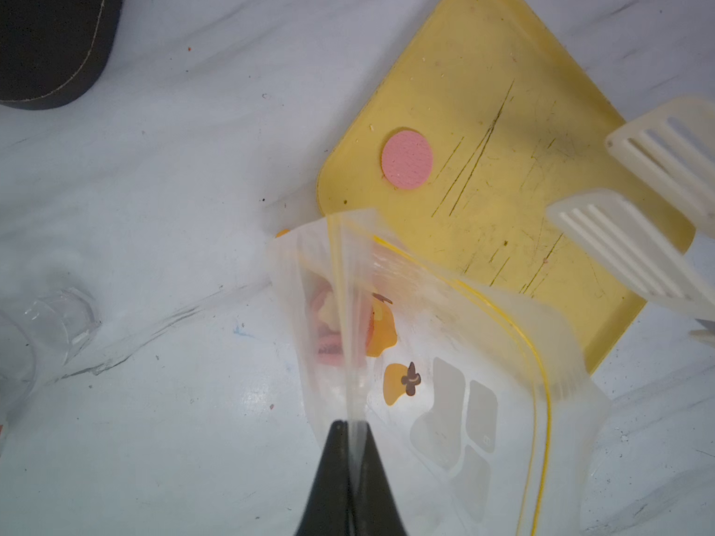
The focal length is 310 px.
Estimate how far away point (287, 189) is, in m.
0.247
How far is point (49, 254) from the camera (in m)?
0.230
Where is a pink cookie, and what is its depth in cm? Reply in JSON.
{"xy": [408, 150], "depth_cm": 25.1}
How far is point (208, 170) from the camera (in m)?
0.237
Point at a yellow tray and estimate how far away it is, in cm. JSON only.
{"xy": [485, 84], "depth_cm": 25.5}
